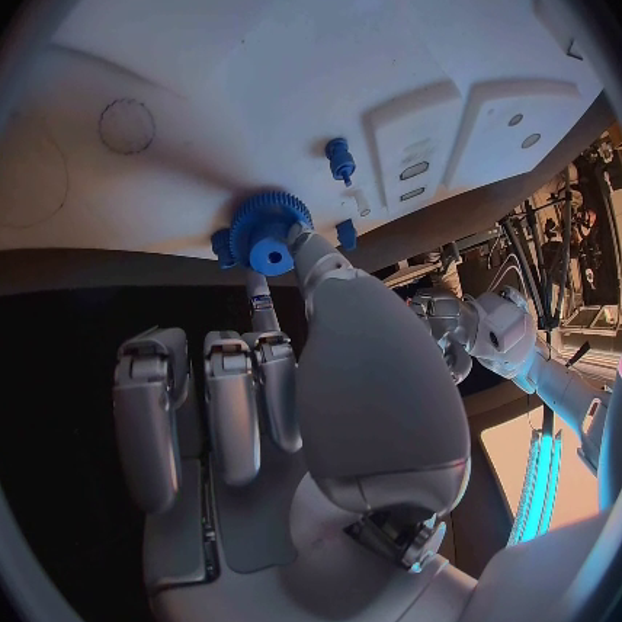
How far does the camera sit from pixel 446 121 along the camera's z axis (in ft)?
0.246

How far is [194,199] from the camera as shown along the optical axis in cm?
9.4

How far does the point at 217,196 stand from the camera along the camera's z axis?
0.101 meters

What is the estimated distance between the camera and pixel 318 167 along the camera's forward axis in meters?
0.109

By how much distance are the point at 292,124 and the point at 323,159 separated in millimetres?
33

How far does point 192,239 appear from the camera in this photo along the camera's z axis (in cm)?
12.9

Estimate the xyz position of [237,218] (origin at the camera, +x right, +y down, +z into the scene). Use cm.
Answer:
(-4.8, -4.9, 11.8)

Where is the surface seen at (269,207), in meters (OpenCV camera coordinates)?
(-0.027, -0.054, 0.118)

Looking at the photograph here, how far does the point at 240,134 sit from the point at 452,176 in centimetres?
17.3

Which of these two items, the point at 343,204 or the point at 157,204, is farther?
the point at 343,204

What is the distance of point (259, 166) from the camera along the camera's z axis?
93mm

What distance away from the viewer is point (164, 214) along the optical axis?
9.2 cm

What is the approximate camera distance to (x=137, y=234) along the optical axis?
94 millimetres

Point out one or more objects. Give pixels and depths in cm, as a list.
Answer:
- gear (272, 233): 12.1 cm

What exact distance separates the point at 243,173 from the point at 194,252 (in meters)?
0.085

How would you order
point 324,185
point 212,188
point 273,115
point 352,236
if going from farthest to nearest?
point 352,236
point 324,185
point 212,188
point 273,115

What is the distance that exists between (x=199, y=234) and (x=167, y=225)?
2.8 cm

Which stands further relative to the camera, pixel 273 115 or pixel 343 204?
pixel 343 204
